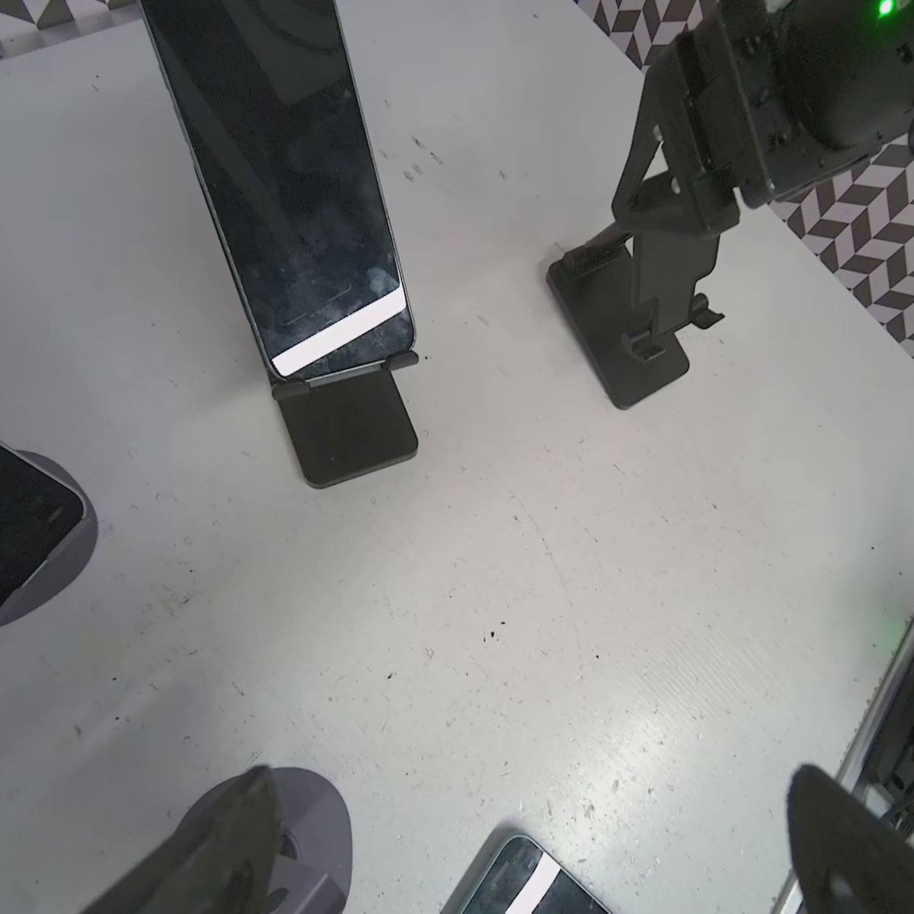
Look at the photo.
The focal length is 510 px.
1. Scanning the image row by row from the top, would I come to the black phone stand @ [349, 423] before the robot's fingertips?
yes
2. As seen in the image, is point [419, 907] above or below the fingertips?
below
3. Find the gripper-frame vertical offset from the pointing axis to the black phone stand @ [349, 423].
down: 2.2 centimetres
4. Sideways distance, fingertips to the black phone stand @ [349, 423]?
left: 10.1 centimetres
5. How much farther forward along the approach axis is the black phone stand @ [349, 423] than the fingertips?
23.8 centimetres
